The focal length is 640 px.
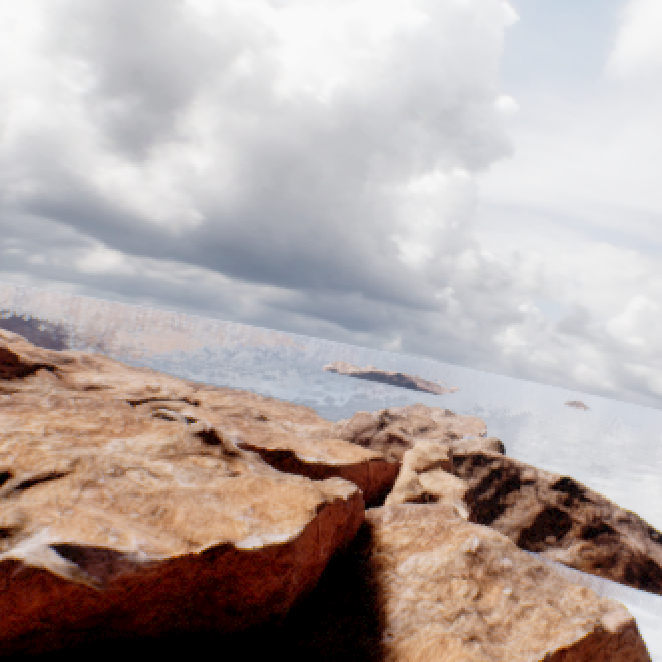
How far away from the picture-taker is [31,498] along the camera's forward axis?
42.1m

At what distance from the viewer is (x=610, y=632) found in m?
44.3

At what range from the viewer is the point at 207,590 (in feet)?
135

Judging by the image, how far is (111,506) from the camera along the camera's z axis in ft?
143

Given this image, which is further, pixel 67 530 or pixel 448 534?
pixel 448 534

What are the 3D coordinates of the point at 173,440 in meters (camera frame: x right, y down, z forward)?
(-13.13, 9.74, 62.54)

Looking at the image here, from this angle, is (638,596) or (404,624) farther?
(638,596)

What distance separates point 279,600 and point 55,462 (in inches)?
667

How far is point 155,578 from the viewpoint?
121 ft

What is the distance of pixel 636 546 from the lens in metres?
75.6

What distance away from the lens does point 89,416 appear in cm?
6544

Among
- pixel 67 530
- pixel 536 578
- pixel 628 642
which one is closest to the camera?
pixel 67 530

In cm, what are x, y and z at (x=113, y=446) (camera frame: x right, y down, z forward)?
(-1740, 966, 6008)

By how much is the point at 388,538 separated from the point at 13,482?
32.0m

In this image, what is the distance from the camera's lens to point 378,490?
78.5 metres

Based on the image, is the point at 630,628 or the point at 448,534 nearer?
the point at 630,628

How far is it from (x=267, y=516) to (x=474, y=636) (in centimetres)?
1626

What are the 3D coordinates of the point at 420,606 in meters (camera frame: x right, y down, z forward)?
(7.27, 20.64, 49.17)

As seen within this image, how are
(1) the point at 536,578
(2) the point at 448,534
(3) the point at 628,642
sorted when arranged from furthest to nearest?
(2) the point at 448,534 → (1) the point at 536,578 → (3) the point at 628,642

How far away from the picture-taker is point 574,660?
140ft

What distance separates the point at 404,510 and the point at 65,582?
37844mm

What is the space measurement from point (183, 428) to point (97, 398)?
55.9ft

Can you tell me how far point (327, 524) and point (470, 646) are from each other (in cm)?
1266
